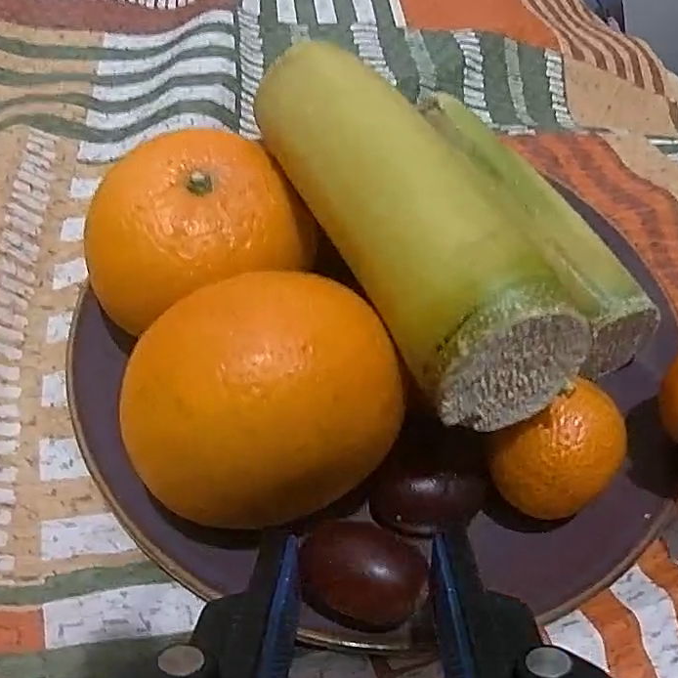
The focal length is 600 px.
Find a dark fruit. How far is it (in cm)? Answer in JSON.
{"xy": [361, 578], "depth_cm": 12.2}
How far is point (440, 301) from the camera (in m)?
0.11
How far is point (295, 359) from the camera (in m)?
0.11
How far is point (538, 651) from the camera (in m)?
0.08
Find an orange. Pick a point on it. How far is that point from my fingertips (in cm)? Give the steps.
Where the fingertips would meet: at (372, 552), depth ≈ 13.1 cm
Orange: at (264, 394), depth ≈ 10.9 cm
Ahead = object depth − fingertip depth = 10.9 − 13.1 = -2.2 cm
Right of the fingertips ≈ -2.0 cm
Down from the fingertips ≈ -3.5 cm
Straight-line distance = √(ahead² + right² + down²) = √((-2.2)² + (-2.0)² + (-3.5)²) = 4.6 cm
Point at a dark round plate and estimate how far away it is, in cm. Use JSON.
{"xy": [552, 566], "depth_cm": 14.2}
